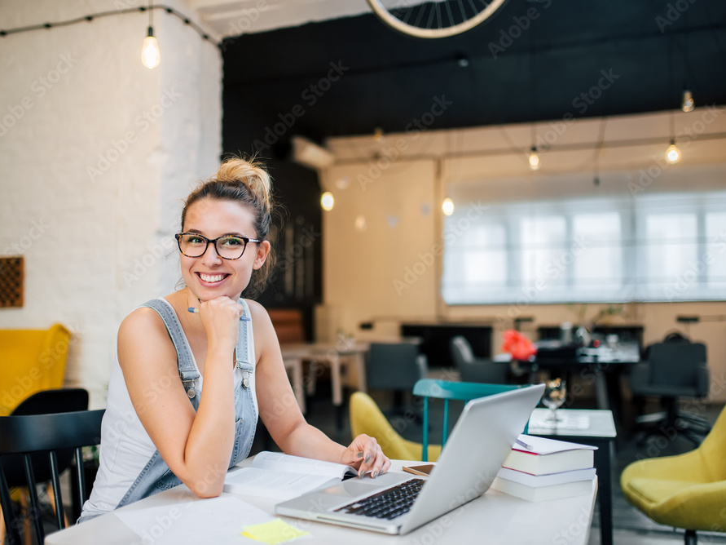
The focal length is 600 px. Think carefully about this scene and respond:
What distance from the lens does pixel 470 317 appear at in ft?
29.3

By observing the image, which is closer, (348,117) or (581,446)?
(581,446)

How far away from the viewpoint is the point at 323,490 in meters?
1.28

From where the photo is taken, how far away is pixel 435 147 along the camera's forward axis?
360 inches

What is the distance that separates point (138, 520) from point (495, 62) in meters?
6.11

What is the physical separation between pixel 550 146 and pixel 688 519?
23.2 ft

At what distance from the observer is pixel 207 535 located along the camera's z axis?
3.54 ft

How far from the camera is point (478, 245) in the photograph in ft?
29.4

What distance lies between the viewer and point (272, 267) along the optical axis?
6.75 ft

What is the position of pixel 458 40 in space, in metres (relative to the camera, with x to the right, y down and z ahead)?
(0.90, -2.18, 5.70)

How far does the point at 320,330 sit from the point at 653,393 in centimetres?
491

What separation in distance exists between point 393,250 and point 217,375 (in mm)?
8066

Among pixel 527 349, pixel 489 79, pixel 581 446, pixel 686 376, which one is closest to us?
pixel 581 446

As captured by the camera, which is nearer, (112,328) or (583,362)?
(112,328)

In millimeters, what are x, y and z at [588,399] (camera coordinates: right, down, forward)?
(2943, 1654, 7948)

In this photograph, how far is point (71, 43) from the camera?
3758 mm

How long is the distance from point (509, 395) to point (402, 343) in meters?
5.08

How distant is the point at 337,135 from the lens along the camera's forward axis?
9321 mm

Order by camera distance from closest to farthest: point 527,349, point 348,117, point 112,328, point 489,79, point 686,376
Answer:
point 112,328, point 527,349, point 686,376, point 489,79, point 348,117

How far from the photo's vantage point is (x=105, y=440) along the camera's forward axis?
1.51m

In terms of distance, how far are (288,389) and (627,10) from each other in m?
4.90

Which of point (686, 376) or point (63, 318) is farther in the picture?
point (686, 376)

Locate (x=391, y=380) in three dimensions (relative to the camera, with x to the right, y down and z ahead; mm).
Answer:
(287, 1091, 6103)
